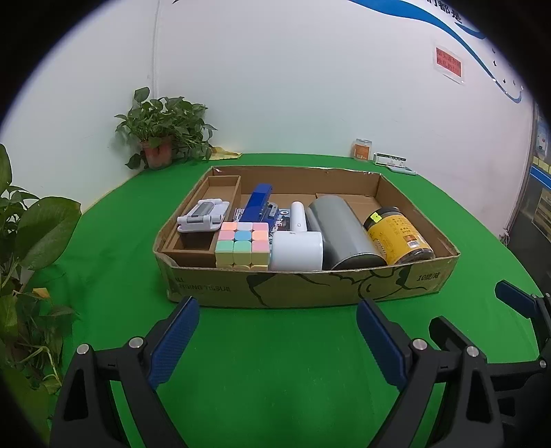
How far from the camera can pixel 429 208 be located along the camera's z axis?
20.88 inches

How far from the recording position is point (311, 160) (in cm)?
84.3

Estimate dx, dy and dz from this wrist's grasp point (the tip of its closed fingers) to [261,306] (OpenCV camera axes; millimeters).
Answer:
(-18, 51, 121)

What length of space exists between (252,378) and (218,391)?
39 mm

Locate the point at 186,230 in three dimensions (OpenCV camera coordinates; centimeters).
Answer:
(-12.1, -0.8, 26.8)

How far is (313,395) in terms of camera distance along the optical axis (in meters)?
0.167

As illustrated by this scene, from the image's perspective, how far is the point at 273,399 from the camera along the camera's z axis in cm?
16.4

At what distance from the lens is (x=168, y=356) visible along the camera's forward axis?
0.072m

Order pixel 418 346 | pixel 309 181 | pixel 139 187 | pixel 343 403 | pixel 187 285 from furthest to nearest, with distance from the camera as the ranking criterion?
pixel 139 187
pixel 309 181
pixel 187 285
pixel 343 403
pixel 418 346

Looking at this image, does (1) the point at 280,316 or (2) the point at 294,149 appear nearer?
(1) the point at 280,316

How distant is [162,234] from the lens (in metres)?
0.243

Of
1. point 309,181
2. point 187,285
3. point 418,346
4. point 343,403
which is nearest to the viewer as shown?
point 418,346

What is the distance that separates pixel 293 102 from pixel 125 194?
0.775 meters

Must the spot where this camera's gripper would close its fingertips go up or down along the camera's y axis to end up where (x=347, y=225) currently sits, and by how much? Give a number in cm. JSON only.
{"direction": "up", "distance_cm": 5.0}

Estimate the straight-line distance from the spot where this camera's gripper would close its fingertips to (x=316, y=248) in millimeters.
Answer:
110

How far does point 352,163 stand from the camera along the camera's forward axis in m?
0.859

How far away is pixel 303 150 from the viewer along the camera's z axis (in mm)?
939

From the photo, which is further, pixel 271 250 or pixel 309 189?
pixel 309 189

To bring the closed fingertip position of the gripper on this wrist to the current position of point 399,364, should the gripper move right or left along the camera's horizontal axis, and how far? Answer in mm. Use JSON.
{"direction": "right", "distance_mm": 49}

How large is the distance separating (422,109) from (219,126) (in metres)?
1.053

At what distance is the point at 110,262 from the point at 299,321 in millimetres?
356

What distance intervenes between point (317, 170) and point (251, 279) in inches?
14.17

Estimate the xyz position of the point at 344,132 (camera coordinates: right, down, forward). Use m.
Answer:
(0.323, -0.495, 0.881)

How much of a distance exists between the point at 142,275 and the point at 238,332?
19.4 cm

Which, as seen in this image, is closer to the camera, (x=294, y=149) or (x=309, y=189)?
(x=309, y=189)

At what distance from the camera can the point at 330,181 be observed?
505mm

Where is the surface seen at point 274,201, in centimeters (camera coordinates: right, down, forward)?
(-0.3, -8.2, 48.9)
